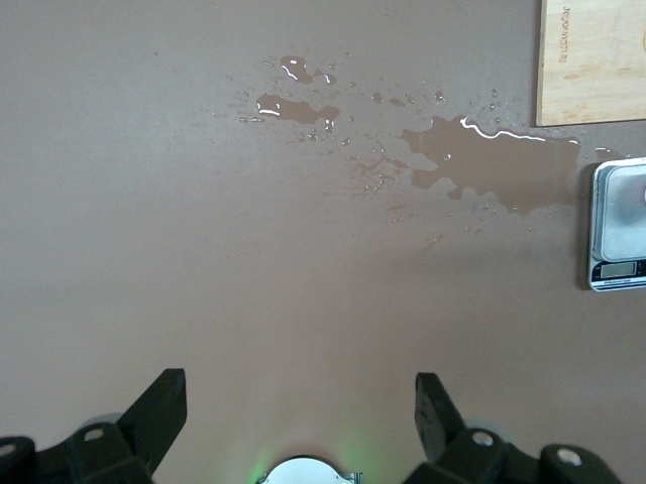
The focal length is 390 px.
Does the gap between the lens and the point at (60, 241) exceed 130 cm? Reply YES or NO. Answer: NO.
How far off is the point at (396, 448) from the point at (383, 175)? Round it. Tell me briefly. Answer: approx 49 cm
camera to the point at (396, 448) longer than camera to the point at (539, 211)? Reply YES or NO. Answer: YES.
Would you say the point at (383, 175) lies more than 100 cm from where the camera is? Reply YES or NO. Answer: NO.
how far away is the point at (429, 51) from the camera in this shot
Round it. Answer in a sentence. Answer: It's roughly 55 cm from the lens.
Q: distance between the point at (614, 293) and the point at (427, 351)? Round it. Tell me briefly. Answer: Around 32 cm.
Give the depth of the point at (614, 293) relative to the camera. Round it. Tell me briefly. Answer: 64 cm or so.
